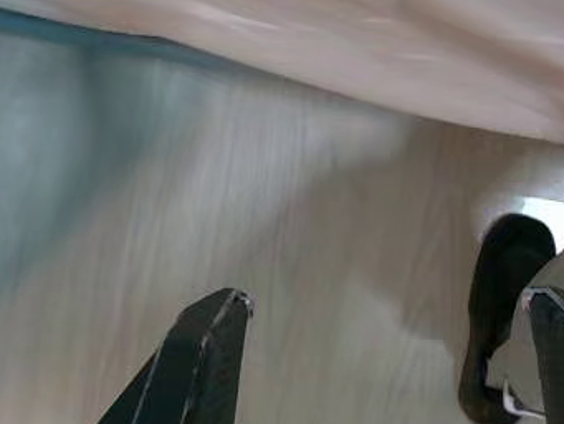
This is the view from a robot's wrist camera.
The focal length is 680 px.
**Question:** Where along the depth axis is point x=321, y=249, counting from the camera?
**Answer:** 23.7 in.

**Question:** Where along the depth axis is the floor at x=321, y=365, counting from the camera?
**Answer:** 24.0 in.

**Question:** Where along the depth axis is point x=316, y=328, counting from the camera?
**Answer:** 24.0 in.

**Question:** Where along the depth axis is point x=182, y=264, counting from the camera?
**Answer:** 24.5 in.

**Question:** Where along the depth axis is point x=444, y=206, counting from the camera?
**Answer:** 22.9 in.

